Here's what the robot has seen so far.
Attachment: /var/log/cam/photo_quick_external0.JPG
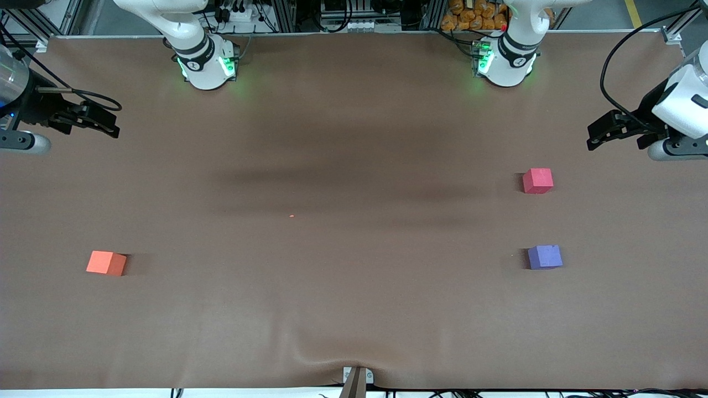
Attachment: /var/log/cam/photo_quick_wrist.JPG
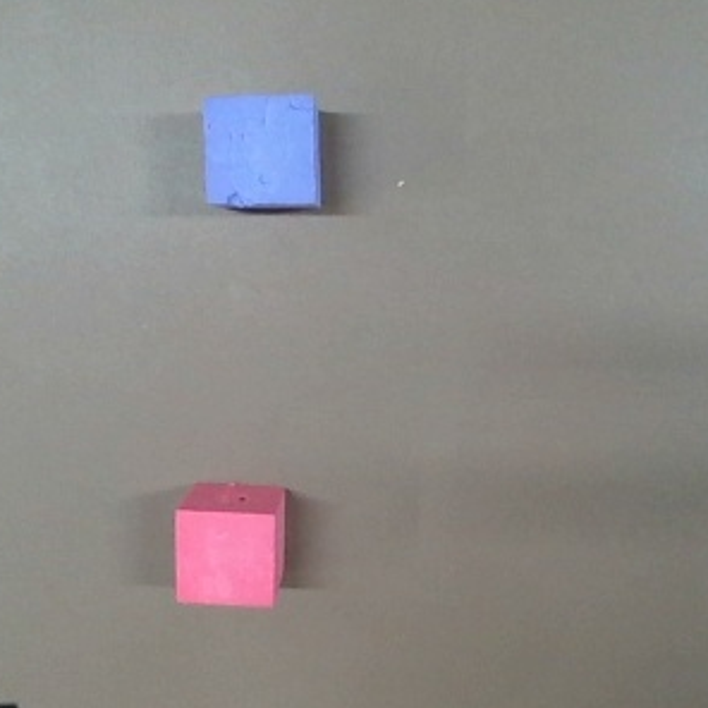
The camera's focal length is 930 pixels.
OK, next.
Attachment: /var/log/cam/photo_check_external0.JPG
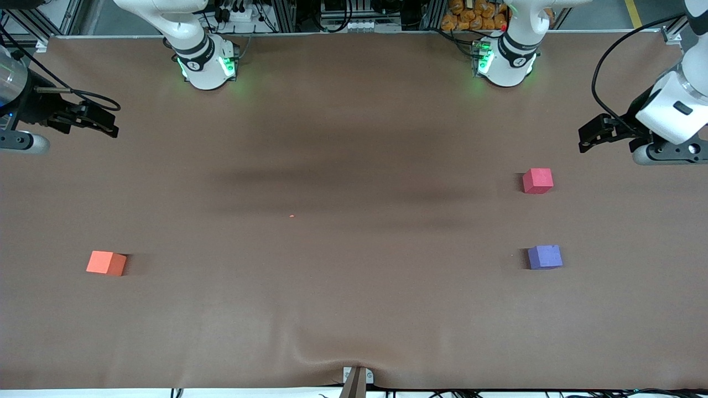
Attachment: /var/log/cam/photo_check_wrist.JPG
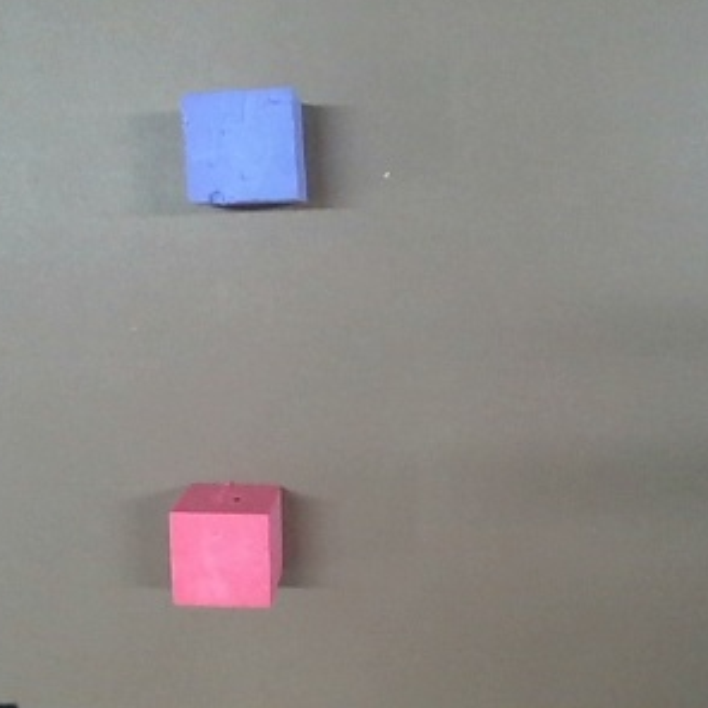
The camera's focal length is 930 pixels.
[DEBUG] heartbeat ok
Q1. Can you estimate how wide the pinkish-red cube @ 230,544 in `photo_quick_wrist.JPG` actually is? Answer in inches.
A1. Roughly 2.6 in.

